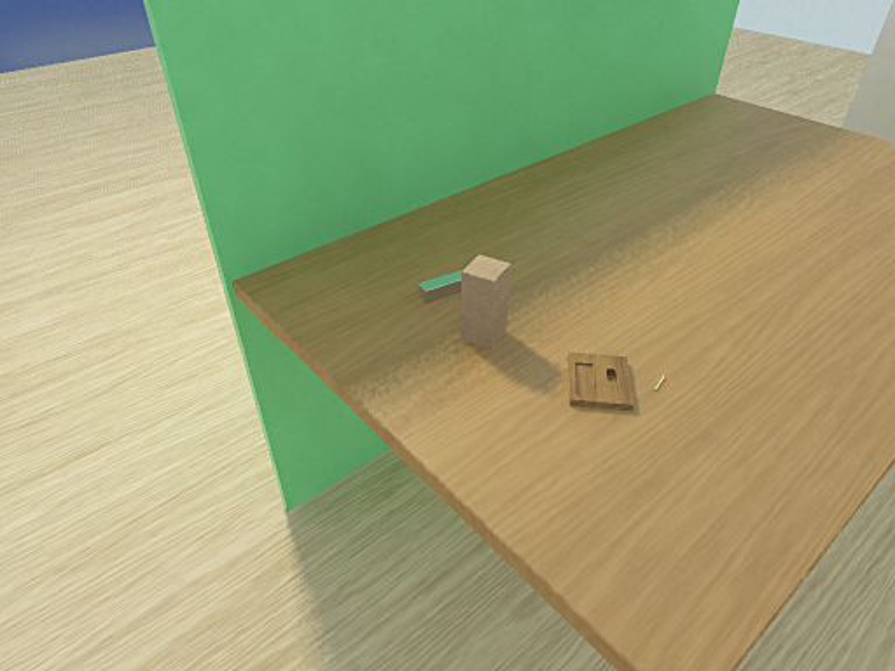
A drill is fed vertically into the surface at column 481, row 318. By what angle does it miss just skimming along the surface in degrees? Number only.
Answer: 0
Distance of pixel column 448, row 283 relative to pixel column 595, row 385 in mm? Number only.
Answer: 278
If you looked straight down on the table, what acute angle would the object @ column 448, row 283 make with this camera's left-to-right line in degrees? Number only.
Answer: 30
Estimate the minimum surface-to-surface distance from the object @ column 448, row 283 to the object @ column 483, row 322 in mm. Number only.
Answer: 74
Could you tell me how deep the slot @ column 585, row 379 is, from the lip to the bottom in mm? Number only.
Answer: 4
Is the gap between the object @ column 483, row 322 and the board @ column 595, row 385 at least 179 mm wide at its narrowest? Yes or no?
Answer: no
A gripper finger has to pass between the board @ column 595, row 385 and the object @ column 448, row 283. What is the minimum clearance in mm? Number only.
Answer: 206
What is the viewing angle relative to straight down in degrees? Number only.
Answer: 51
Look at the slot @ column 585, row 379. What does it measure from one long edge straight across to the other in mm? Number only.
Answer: 24
